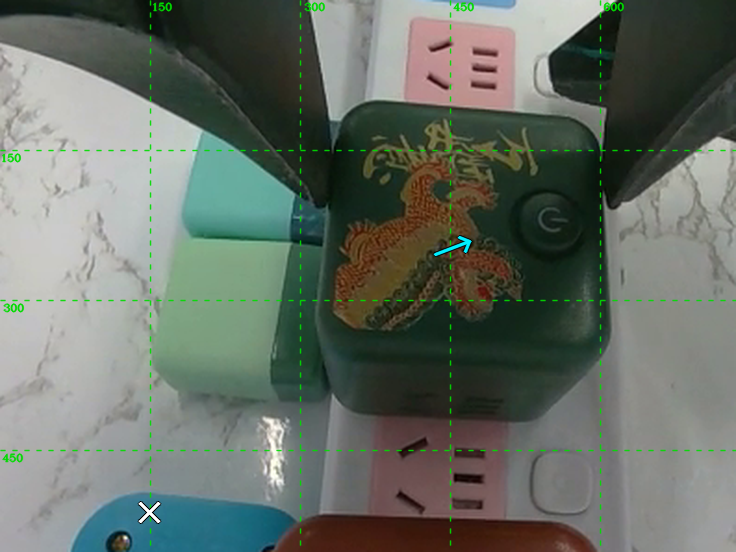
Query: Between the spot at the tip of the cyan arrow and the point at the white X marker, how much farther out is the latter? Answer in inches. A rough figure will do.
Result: 2 in
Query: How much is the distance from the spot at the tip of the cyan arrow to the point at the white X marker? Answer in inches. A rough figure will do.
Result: 4 in
